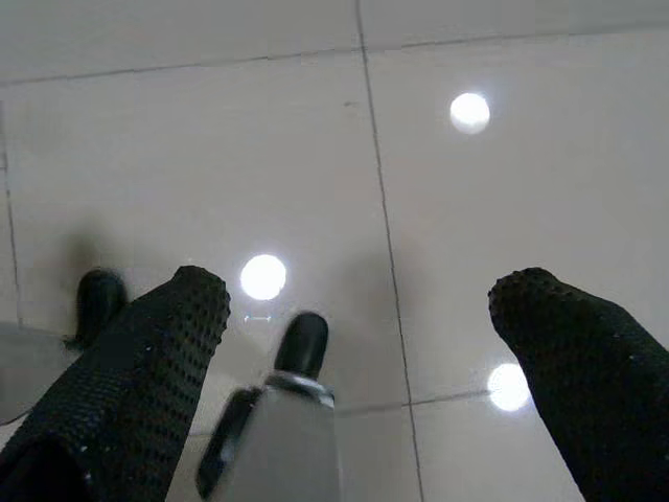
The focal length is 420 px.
Relative to the camera, pixel (x=307, y=188) sits at a depth of 25 inches.
Of the pair pixel (x=303, y=243) and pixel (x=170, y=396), the one farther out is pixel (x=303, y=243).
The camera is separated from pixel (x=607, y=360) by 3 inches.
Of pixel (x=468, y=188) and pixel (x=132, y=400), the more distant from the viewpoint is pixel (x=468, y=188).
The camera is separated from pixel (x=456, y=450) by 25 inches.
